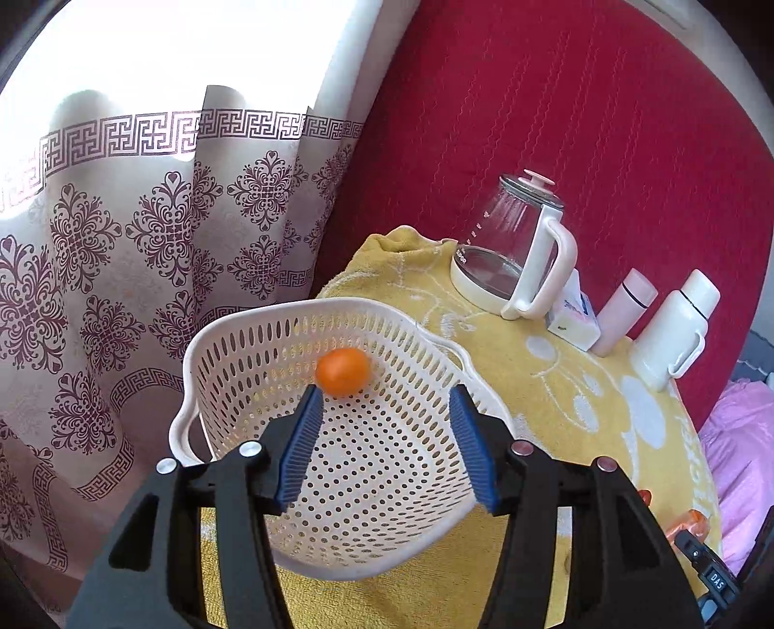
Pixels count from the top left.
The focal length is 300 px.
(1) What's the z-distance of the orange seen at (342, 371) from the camera?
Solution: 21.4 cm
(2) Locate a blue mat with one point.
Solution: I can't see the blue mat here.
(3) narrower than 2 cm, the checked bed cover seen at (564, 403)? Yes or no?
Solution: I can't see the checked bed cover here.
